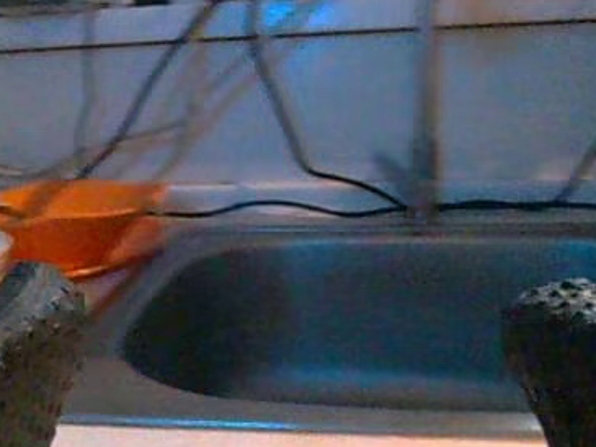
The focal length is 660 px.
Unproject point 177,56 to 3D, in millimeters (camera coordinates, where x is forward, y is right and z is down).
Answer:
(700, -130, -179)

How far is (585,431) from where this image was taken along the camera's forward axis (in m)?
0.082

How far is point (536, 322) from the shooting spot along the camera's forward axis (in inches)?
3.67

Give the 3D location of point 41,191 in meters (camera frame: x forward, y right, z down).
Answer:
(0.637, -0.256, -0.032)

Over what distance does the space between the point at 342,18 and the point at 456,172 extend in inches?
8.05

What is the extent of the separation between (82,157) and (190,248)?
207 mm

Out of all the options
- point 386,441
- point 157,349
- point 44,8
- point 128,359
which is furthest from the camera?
point 44,8

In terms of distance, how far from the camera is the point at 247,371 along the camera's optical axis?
0.651 m

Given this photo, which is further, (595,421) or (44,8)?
(44,8)

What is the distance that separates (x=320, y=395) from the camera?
25.92 inches

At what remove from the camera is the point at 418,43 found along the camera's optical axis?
677 mm

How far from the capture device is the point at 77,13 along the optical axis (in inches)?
27.32

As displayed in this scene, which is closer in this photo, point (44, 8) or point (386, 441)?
point (386, 441)

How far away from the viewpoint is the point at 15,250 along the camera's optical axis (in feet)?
1.673

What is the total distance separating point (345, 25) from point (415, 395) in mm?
380

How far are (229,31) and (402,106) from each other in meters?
0.197

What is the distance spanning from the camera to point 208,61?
701 millimetres

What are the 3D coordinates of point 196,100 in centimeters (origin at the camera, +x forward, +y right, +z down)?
(71.4, -11.2, -13.4)

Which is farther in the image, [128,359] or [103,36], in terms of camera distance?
[103,36]

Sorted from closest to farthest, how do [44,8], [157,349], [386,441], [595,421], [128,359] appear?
[595,421]
[386,441]
[128,359]
[157,349]
[44,8]

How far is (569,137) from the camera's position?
70.1cm

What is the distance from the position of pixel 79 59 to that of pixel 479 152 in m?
0.446

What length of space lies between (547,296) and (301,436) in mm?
222
